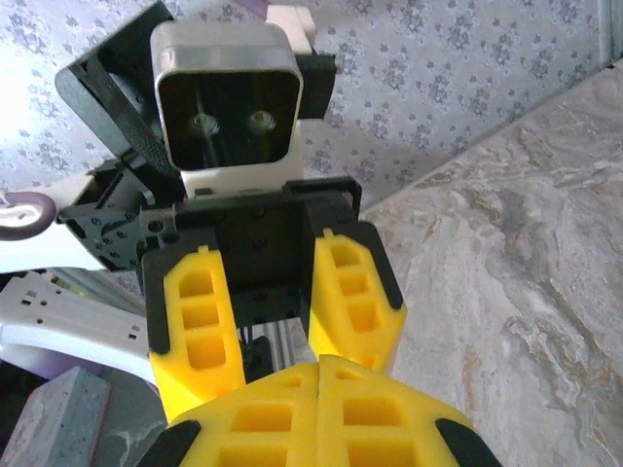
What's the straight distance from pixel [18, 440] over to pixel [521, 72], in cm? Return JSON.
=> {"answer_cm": 106.0}
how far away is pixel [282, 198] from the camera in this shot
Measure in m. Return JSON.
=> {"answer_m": 0.158}
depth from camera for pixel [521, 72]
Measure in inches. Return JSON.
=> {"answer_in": 25.7}
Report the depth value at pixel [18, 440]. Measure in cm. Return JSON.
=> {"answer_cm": 63.2}
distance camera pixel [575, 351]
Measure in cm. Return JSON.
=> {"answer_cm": 37.4}
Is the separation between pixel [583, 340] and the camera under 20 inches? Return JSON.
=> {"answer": true}
